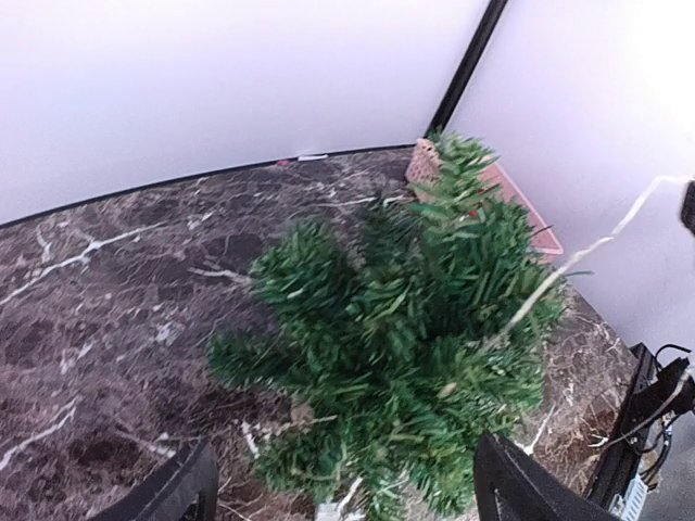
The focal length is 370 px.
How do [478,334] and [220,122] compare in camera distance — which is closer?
[478,334]

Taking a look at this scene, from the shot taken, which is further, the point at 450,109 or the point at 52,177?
the point at 450,109

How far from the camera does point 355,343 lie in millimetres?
183

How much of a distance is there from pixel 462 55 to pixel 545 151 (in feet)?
0.980

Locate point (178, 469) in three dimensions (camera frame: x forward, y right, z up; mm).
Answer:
(72, -37, -48)

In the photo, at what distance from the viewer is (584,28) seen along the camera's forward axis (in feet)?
1.786

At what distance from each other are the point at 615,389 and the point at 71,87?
0.943 m

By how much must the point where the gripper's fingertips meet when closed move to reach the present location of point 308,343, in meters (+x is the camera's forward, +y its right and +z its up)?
(0.089, -0.017, 0.014)

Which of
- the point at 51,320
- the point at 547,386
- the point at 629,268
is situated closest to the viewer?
the point at 51,320

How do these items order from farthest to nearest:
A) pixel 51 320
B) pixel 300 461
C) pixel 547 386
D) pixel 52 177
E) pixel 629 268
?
pixel 629 268 > pixel 547 386 > pixel 52 177 > pixel 51 320 > pixel 300 461

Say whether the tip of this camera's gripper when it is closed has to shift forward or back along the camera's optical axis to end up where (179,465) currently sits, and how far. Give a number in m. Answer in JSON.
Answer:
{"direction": "back", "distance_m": 0.018}

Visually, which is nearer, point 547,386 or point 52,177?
point 52,177

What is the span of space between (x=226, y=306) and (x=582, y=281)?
751 millimetres

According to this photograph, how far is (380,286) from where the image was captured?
16.9 cm

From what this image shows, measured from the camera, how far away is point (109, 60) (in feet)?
1.172

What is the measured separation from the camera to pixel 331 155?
744 mm

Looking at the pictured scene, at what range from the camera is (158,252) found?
1.405 feet

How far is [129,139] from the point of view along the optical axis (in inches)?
18.00

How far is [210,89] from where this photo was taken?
48.6 centimetres

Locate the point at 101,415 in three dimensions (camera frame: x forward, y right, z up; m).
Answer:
(0.280, -0.221, -0.143)

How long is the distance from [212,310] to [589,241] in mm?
755

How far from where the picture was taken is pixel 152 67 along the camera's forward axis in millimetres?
405

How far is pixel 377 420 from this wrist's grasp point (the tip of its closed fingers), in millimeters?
86

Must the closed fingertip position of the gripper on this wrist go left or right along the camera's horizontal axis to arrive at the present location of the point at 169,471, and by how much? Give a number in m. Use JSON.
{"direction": "left", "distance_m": 0.041}

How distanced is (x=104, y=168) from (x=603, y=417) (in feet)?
2.796

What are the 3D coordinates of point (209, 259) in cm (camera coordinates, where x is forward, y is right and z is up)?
(44.7, -16.1, 0.3)

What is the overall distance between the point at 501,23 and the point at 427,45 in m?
0.215
